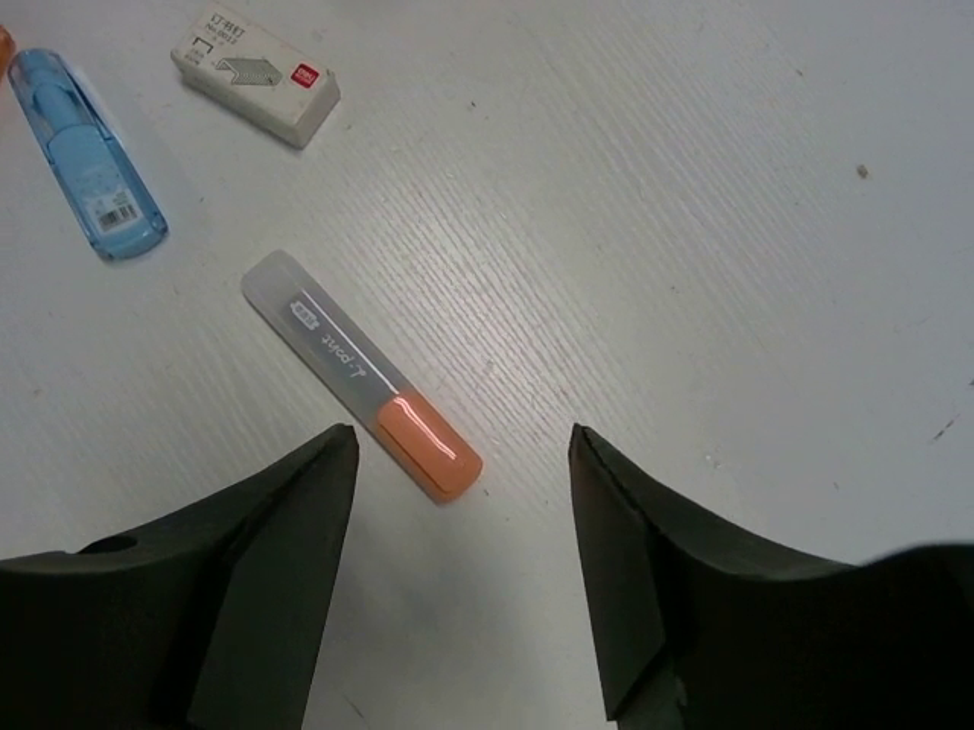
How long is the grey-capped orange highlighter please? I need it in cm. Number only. 11.7
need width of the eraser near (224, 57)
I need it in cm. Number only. 3.2
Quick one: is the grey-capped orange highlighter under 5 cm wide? Yes.
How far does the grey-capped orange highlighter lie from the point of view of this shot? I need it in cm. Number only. 22.5
